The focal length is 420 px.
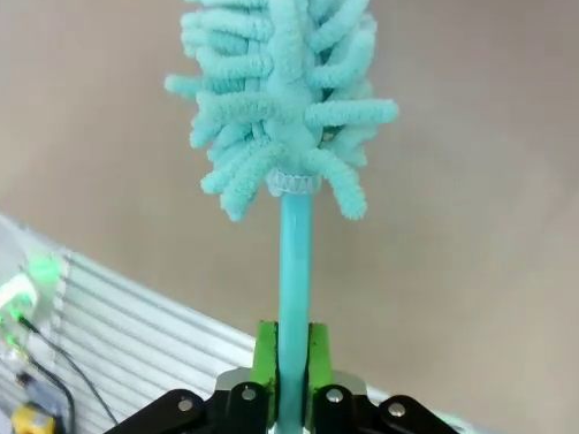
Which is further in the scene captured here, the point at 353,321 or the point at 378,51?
the point at 353,321

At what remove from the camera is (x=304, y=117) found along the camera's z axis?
0.101 meters

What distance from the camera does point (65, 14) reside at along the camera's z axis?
283 mm

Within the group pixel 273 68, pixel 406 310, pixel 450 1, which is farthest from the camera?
pixel 406 310

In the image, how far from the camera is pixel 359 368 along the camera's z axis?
12.32 inches

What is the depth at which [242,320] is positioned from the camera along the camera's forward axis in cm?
32.2

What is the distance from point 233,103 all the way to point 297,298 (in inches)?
2.24

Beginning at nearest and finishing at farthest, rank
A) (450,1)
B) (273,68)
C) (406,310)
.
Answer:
1. (273,68)
2. (450,1)
3. (406,310)

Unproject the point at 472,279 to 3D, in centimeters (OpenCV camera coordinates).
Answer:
(13.0, 4.3, 27.7)

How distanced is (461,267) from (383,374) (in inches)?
4.11

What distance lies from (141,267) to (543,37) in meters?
0.348

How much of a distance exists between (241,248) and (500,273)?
18.9 cm

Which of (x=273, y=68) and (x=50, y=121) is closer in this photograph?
(x=273, y=68)

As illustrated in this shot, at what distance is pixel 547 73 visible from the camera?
0.231 m

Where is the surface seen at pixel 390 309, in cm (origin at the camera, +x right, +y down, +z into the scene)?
(7.4, 6.6, 29.5)

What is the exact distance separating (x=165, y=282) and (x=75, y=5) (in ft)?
0.792

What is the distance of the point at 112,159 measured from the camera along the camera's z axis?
0.308 meters

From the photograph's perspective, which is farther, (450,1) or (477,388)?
(477,388)

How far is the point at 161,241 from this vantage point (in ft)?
1.044

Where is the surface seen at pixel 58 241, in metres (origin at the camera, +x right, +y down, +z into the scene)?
(-0.209, 0.021, 0.341)

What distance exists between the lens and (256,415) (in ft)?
0.295

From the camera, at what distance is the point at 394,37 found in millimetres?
247

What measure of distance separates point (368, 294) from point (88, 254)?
0.237 meters
